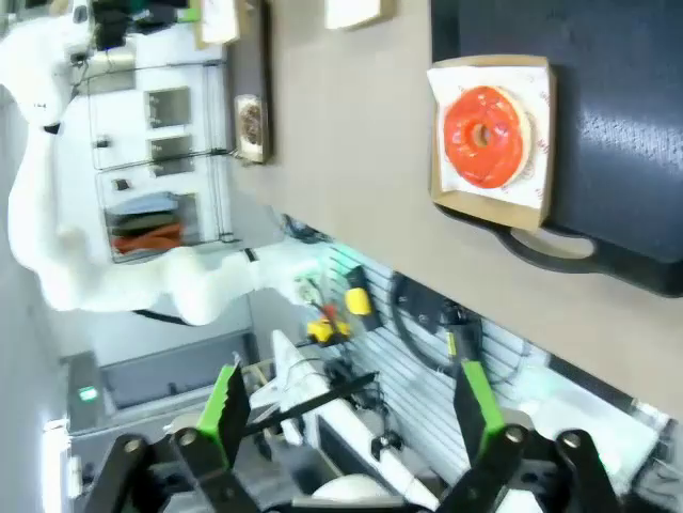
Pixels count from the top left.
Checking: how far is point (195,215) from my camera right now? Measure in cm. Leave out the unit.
398.5
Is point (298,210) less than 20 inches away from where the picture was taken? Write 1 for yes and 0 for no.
0
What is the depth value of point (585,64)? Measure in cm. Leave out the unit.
24.1
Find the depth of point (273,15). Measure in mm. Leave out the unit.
663
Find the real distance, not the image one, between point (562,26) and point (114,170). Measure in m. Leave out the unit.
4.050
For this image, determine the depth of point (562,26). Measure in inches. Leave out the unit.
9.6
